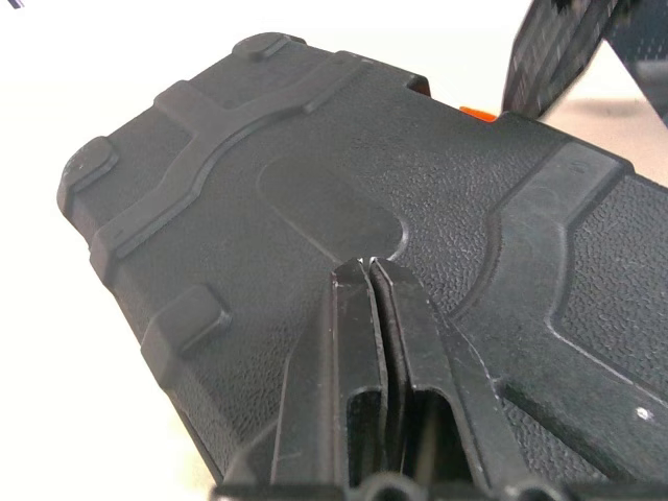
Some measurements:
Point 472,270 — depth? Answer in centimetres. In this image, the depth of point 472,270 is roughly 10.3cm.
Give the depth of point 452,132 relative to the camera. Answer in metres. Point 452,132 is at a depth of 0.133m.
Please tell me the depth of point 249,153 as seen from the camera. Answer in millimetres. Point 249,153 is at a depth of 149mm.
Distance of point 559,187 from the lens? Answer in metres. From where the picture was taken, point 559,187 is about 0.111m away.
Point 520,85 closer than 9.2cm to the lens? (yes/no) No.
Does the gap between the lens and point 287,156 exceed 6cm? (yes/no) Yes.
